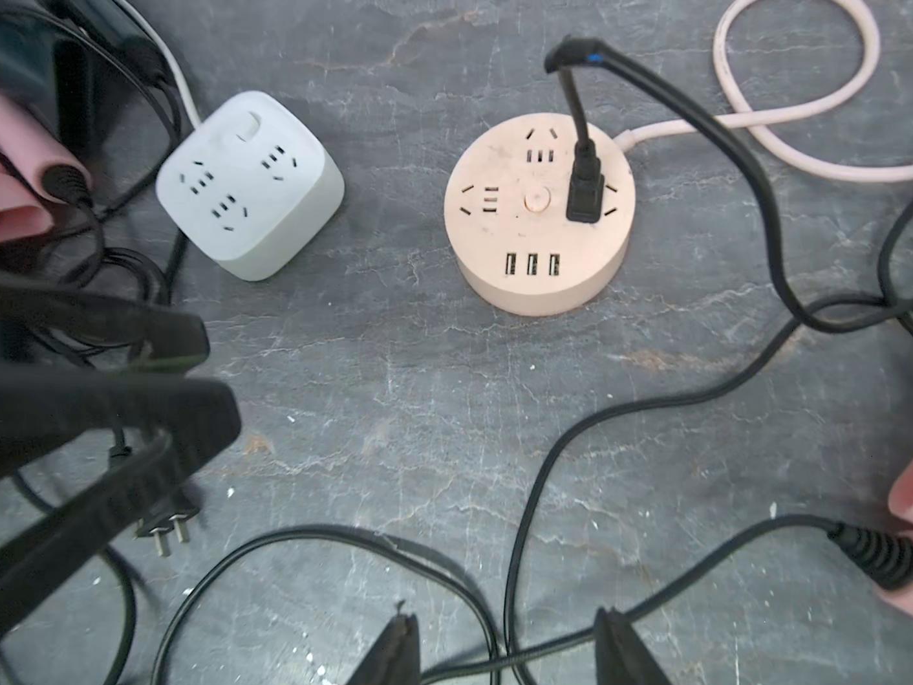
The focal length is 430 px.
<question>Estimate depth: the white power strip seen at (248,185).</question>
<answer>The estimated depth of the white power strip seen at (248,185) from the camera is 27.0 cm.</answer>
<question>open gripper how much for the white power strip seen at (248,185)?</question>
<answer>The physical width of the white power strip seen at (248,185) comes out to 9.7 cm.</answer>
